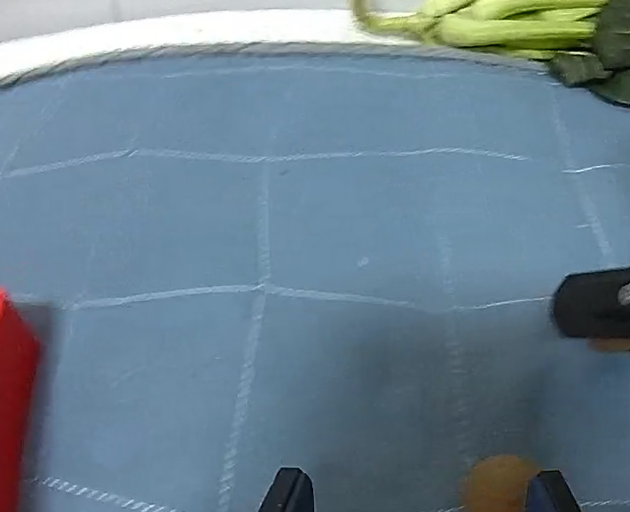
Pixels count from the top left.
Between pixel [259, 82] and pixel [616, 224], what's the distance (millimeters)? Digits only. 178
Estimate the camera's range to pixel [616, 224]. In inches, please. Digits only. 7.7
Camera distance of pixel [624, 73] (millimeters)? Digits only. 249
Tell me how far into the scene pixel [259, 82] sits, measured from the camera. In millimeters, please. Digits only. 263
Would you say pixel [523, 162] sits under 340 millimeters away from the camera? yes
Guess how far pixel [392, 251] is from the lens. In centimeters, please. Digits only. 19.0
